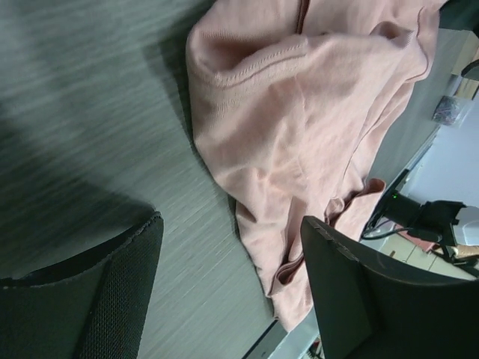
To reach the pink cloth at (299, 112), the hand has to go right.
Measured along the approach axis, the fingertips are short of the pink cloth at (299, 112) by 4.3 centimetres.
